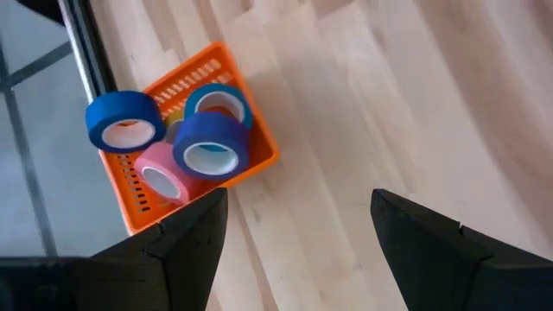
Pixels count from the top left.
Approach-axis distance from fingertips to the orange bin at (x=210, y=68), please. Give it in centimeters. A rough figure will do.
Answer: 17
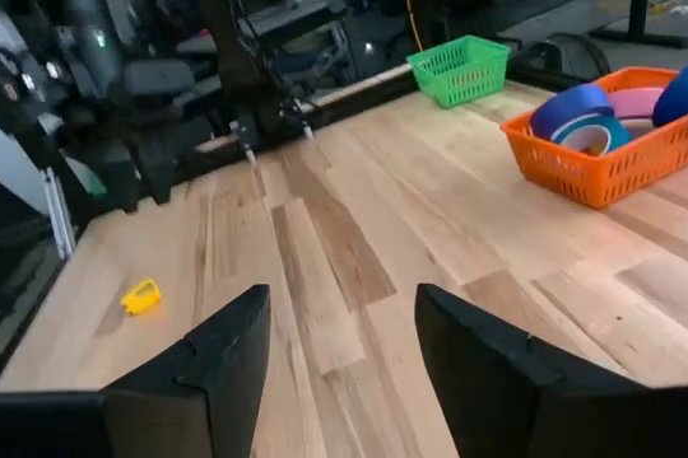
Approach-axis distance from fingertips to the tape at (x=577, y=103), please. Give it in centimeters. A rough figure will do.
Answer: 26
